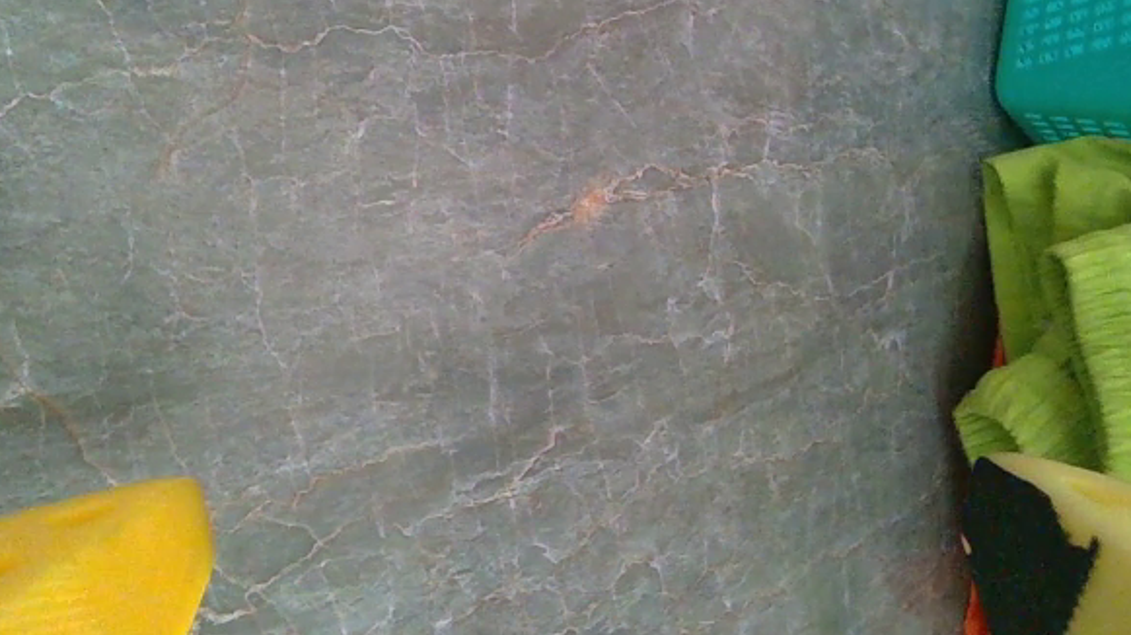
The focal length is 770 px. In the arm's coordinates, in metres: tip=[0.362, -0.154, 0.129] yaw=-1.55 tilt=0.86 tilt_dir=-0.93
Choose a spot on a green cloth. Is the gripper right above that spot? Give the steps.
Green cloth: pixel (1094, 221)
Spot straight below the gripper: (253, 367)
Error right in the image ≈ 0.395 m
Error up in the image ≈ 0.026 m
Image right, in the arm's axes = (cos(yaw), sin(yaw)) = (cos(-1.55), sin(-1.55)) = (0.021, -1.000)
Image up, in the arm's axes = (-sin(yaw), cos(yaw)) = (1.000, 0.021)
Move = error right · image right + error up · image up = 0.395 · (0.021, -1.000) + 0.026 · (1.000, 0.021) = (0.034, -0.394) m
Target = tip + move = (0.362, -0.154) + (0.034, -0.394) = (0.396, -0.548) m
Distance to move = √(0.034² + (-0.394)²) = 0.395 m
Lined up (within 0.02 m)? 0.395 ≥ 0.02, so no
